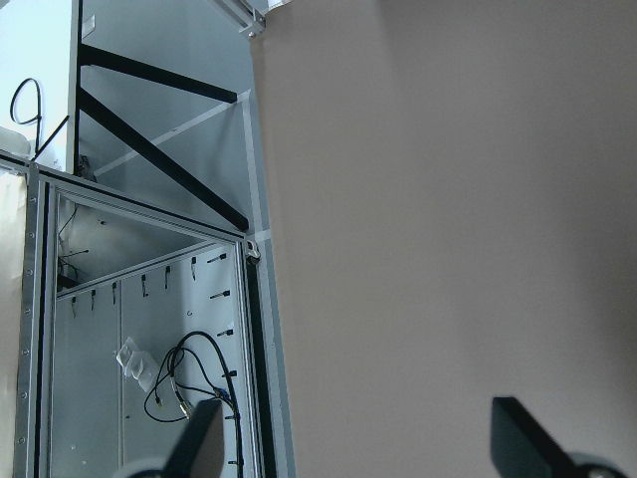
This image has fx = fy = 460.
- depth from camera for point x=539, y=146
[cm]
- Approx. 48.6 centimeters.
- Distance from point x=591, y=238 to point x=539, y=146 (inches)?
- Approx. 4.3 inches.
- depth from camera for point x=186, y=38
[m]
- Approx. 1.969 meters.
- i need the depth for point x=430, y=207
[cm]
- Approx. 53.0 centimeters.
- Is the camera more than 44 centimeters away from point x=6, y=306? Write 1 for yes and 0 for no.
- 1
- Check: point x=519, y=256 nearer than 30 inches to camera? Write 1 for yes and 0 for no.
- 1
